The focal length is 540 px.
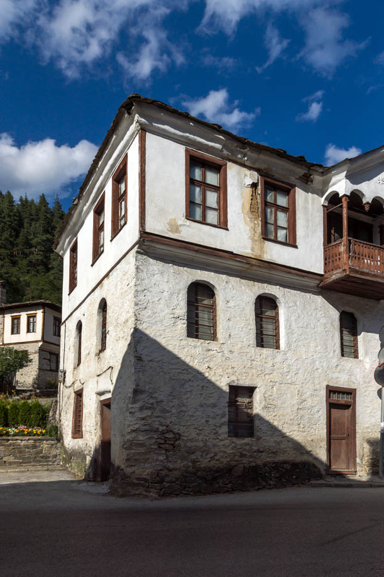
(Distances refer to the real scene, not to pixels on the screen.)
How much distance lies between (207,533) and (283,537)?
89cm

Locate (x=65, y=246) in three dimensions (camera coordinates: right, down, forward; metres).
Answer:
(-4.55, -1.49, 19.55)

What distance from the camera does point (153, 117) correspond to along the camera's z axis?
487 inches

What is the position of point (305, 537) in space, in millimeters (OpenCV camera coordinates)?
(1282, 2820, 6148)

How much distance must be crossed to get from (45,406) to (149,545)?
1662cm

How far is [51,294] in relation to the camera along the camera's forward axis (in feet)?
178

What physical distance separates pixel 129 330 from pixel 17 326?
28960 millimetres

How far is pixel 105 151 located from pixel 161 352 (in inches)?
226

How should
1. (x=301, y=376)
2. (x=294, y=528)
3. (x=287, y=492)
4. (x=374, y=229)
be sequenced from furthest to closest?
(x=374, y=229) > (x=301, y=376) > (x=287, y=492) > (x=294, y=528)

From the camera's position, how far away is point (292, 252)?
46.6 feet

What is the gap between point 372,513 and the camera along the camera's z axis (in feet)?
25.6

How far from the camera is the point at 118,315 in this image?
12445 millimetres

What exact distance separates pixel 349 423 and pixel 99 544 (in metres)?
9.93

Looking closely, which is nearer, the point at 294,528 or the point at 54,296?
the point at 294,528

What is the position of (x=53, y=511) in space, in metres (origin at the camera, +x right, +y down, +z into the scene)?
(-2.14, 3.45, 8.40)

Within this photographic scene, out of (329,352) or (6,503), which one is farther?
(329,352)

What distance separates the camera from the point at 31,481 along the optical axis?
521 inches

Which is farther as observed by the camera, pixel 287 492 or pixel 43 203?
pixel 43 203

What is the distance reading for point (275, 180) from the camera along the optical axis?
1441cm

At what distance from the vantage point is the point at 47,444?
16984 mm

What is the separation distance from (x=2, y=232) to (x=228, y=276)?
2331 inches

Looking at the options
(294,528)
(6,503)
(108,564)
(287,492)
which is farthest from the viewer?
(287,492)

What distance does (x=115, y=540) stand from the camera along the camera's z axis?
19.9ft
